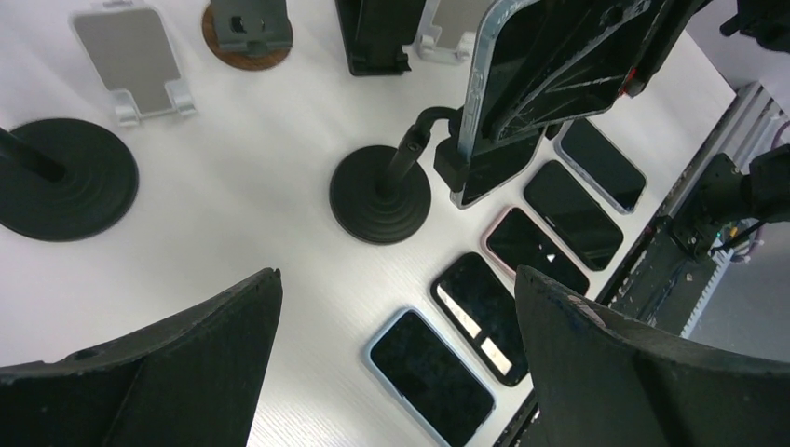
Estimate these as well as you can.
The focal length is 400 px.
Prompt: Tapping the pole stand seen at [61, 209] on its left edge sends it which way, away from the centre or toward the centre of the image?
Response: Toward the centre

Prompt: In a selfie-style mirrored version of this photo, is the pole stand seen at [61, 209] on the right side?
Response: Yes

